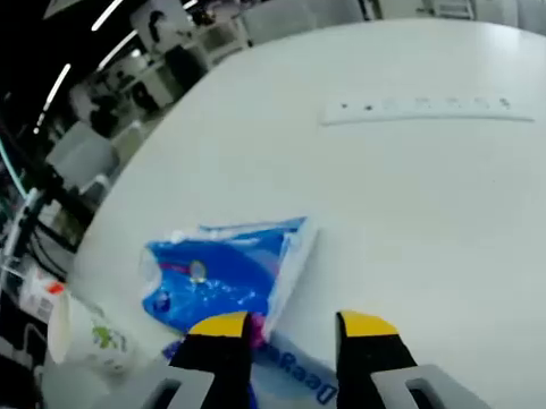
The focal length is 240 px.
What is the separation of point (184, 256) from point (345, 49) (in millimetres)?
513

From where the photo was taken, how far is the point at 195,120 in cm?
45.7

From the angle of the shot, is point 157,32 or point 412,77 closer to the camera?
point 412,77

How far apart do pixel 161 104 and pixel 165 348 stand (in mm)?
3894

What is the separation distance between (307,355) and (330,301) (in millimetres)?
49

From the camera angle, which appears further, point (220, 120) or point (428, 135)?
point (220, 120)

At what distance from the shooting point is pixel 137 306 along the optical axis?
217 millimetres

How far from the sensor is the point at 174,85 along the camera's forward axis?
9.862ft

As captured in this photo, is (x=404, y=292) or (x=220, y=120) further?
(x=220, y=120)

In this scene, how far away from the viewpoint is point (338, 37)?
20.02 inches

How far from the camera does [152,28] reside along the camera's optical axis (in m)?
2.388

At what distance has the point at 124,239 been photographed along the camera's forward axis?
30.4 centimetres

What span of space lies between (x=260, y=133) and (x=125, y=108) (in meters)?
4.060

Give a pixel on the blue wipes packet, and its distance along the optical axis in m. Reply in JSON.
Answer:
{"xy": [224, 269], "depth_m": 0.160}

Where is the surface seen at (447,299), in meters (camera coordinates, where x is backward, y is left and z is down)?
(-0.118, -0.113, 0.063)

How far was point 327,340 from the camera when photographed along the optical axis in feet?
0.451

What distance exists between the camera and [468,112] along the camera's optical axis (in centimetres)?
20.1

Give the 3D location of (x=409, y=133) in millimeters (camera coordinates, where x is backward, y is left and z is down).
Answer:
(-219, -143, -77)
